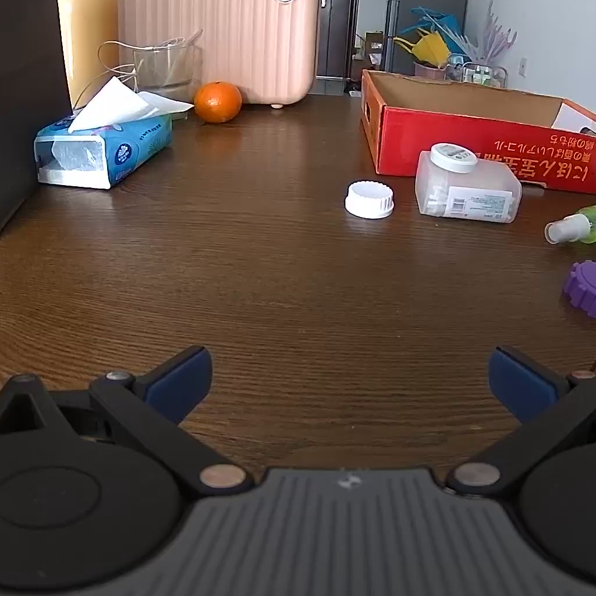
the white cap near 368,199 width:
4 centimeters
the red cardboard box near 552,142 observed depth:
42 centimeters
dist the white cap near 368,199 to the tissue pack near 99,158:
25 centimeters
